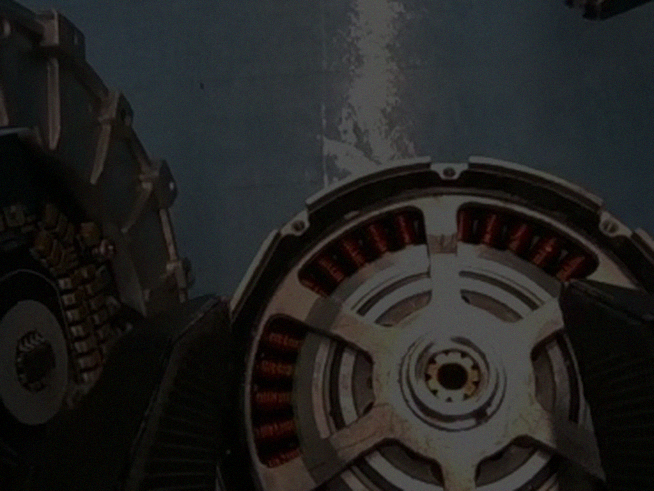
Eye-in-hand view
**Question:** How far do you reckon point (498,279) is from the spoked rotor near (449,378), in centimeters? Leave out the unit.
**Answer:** 2.1

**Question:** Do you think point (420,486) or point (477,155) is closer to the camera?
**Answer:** point (420,486)

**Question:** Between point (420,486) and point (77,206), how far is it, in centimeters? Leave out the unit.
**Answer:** 7.0

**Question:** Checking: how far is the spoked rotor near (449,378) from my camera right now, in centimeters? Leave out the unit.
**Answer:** 12.0

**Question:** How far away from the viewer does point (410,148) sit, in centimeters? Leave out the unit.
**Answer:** 18.8

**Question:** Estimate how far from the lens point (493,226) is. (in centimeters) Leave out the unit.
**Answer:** 13.4

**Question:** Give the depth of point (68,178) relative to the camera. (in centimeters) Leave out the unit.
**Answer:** 10.0

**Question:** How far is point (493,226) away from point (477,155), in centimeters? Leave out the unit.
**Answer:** 5.5

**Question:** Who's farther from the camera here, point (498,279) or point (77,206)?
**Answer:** point (498,279)

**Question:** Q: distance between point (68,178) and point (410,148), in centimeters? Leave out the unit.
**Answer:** 10.8

